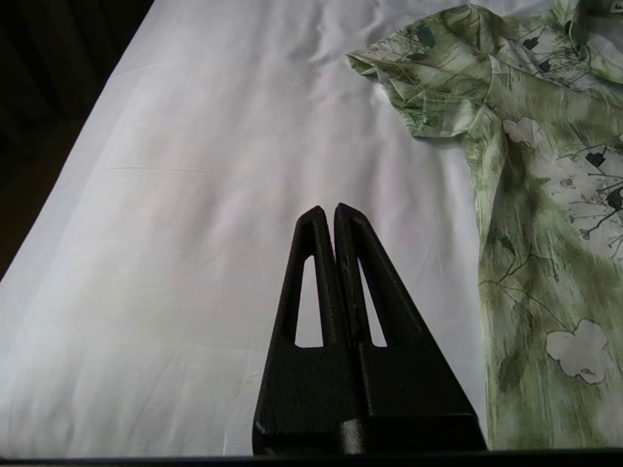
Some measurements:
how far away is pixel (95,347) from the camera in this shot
0.260 metres
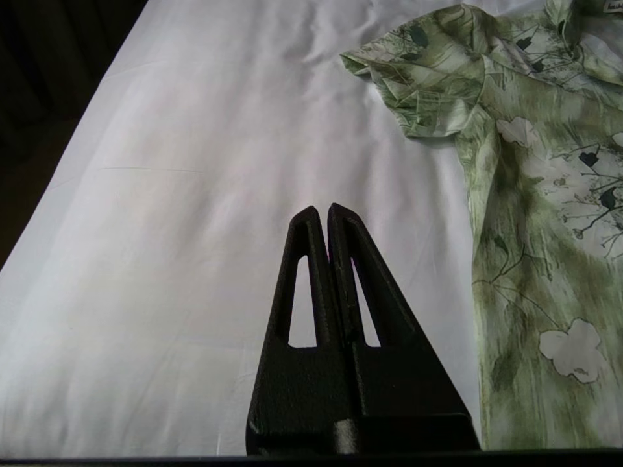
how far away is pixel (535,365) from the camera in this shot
0.285 metres
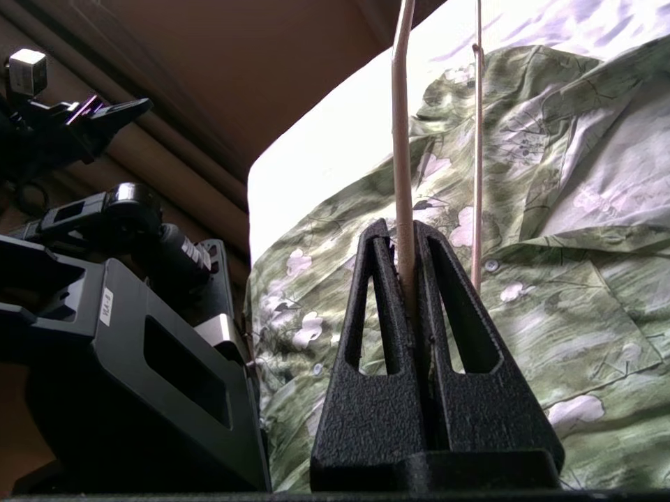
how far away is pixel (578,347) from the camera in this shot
0.323 metres
